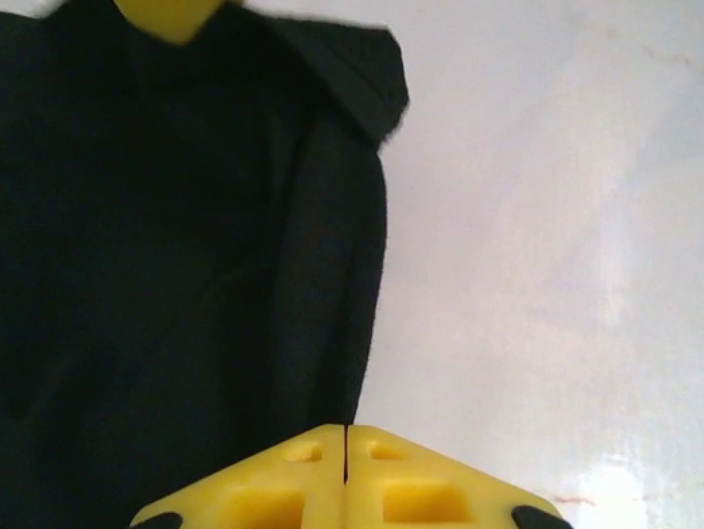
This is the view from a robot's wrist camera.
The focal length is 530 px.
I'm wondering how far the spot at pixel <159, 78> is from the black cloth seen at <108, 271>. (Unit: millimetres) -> 85 millimetres
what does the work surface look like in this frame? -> It's a pale, whitish, slightly shiny surface with a few faint reddish marks.
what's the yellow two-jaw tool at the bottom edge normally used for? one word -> Gripping
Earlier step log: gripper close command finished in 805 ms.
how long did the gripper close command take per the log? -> The gripper close command took 805 ms.
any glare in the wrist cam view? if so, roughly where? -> Yes, bright glare at lower right
